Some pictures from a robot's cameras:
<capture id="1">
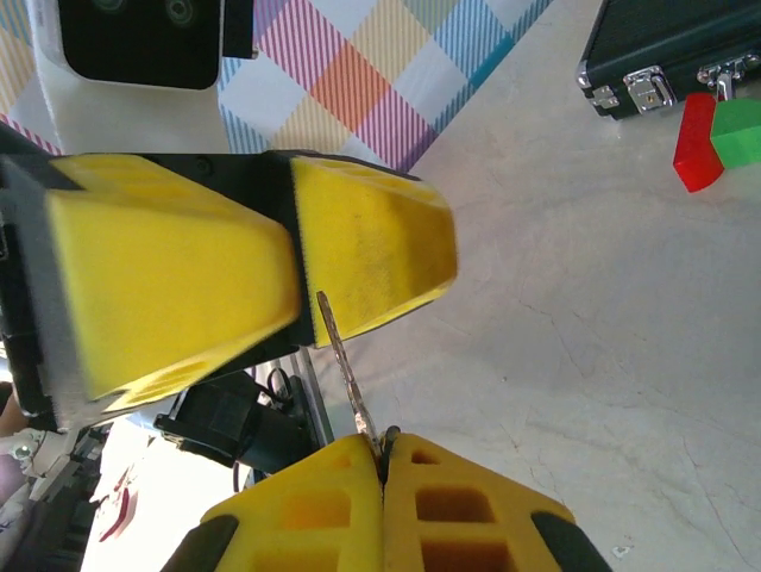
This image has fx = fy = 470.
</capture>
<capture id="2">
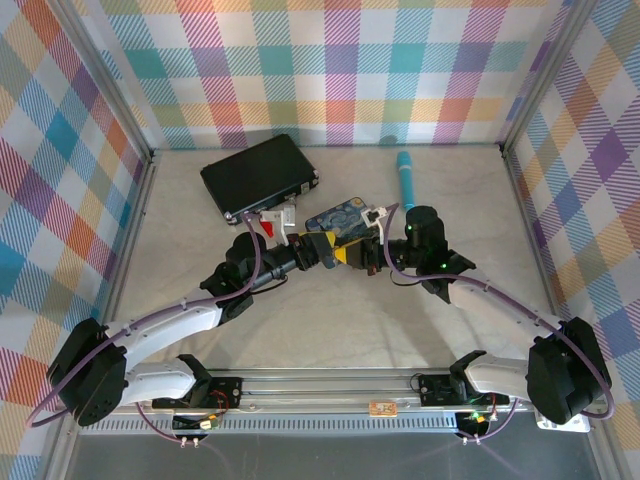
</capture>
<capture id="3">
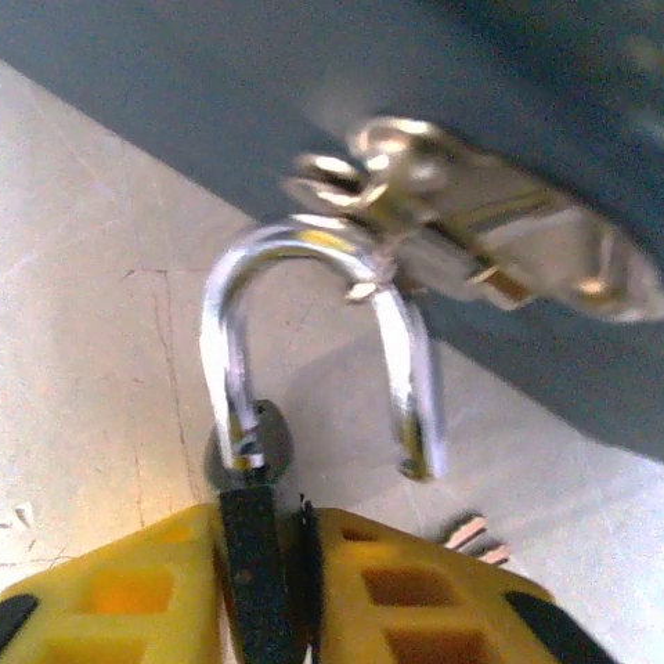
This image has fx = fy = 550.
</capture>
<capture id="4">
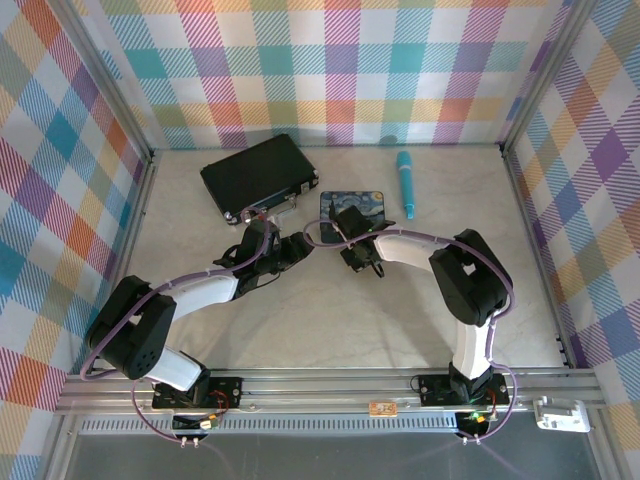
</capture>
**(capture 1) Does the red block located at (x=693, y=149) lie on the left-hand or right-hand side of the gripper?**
right

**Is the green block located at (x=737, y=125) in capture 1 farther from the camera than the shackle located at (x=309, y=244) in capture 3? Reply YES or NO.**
YES

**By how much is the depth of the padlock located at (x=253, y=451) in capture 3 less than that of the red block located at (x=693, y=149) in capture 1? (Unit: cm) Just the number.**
23.8

